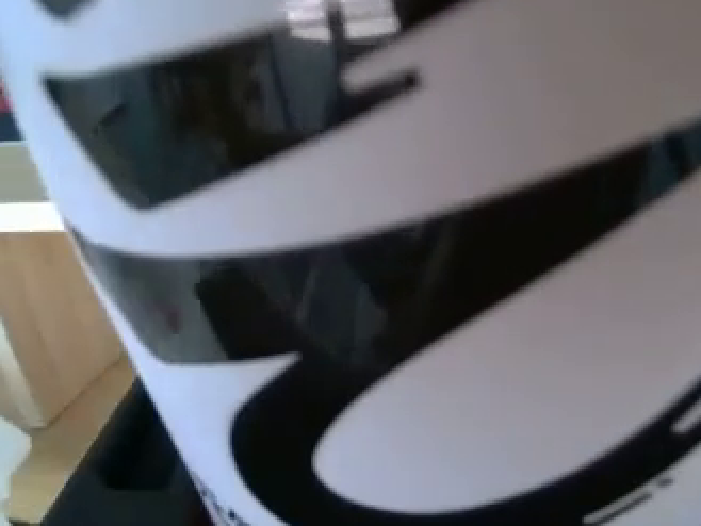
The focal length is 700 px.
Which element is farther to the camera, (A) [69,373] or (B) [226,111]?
(A) [69,373]

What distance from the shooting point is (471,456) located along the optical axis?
55 millimetres

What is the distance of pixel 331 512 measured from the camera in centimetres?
6.1

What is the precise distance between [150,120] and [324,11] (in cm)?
1.3

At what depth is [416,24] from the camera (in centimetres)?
3.9

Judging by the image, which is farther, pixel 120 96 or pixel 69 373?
pixel 69 373

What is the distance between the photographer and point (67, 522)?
0.075 metres

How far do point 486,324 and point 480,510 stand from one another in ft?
0.067

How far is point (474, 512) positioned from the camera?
5.9 centimetres

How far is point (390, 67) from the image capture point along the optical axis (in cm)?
3.9

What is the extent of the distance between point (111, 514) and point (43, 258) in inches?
18.18

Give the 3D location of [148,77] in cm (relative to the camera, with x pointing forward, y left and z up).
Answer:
(4.4, 1.2, 1.1)

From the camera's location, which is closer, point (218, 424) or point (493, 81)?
point (493, 81)

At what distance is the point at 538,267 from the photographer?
0.145ft

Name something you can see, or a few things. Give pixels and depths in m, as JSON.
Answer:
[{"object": "label", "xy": [499, 290], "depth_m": 0.045}]

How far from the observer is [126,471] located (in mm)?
84

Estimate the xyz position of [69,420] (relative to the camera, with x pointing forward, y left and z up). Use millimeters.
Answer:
(519, 210, -118)

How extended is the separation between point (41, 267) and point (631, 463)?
0.501m
